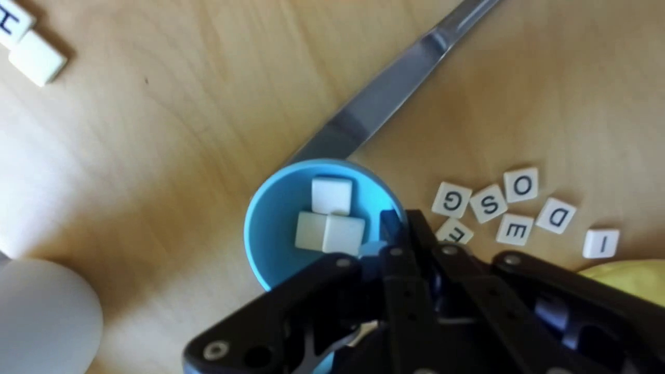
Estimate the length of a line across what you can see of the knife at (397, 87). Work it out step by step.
True size ≈ 1.9 cm
Endpoints: (382, 71), (407, 98)
Size in the image = √((407 - 382)² + (98 - 71)²) = 37 px
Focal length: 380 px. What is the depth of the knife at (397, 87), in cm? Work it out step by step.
Depth = focal length · true size / size in the image = 380 · 1.9 / 37 = 19.5 cm
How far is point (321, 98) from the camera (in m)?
0.203
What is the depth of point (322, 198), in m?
0.185
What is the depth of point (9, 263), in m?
0.209
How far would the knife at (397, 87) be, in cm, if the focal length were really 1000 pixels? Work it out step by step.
Depth = focal length · true size / size in the image = 1000 · 1.9 / 37 = 51.4 cm
